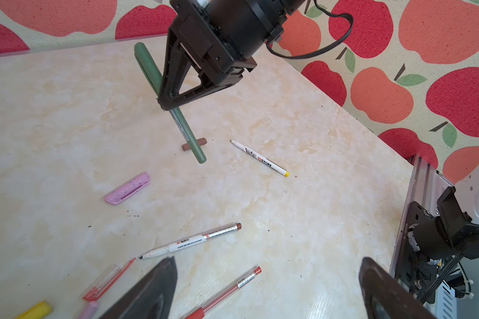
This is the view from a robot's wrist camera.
**Of the two ends of the x-interval covering the lilac cap @ (128, 188) and the red pen @ (219, 301), which, left or right, is set by the lilac cap @ (128, 188)?**
left

**Making a two-panel strip of the lilac cap @ (128, 188) and the red pen @ (219, 301) arranged as they are in the photo, which panel goes on the right, the red pen @ (219, 301) or the lilac cap @ (128, 188)?**
the red pen

**Would nudging the white-and-brown pen @ (190, 243) a little to the right in the camera's view make the gap between the white-and-brown pen @ (190, 243) and the gripper larger or smaller?**
smaller

